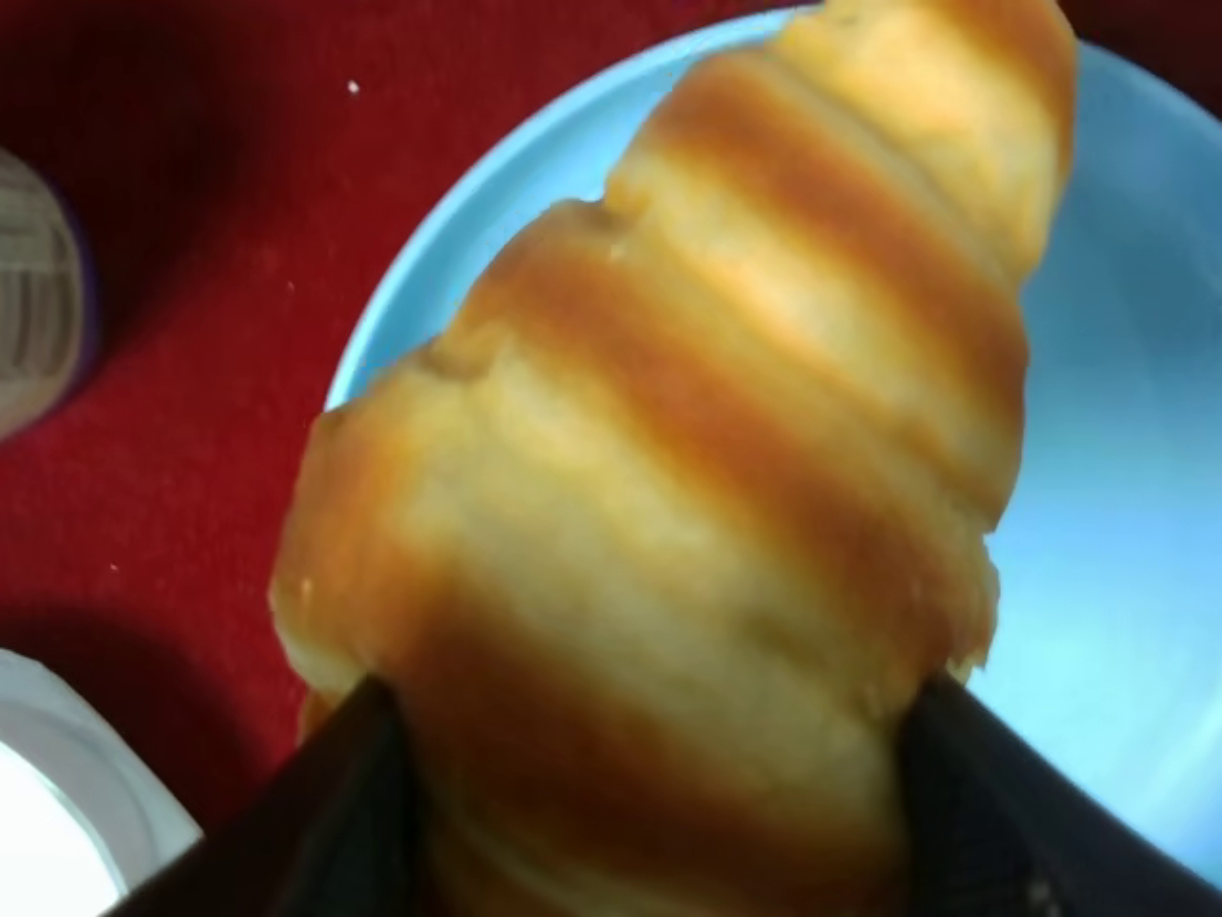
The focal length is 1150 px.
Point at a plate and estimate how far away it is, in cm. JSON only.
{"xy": [1104, 667], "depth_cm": 25.5}
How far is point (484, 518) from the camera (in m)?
0.10
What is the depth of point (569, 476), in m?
0.10
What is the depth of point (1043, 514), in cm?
25.2
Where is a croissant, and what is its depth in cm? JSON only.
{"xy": [646, 533], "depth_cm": 9.8}
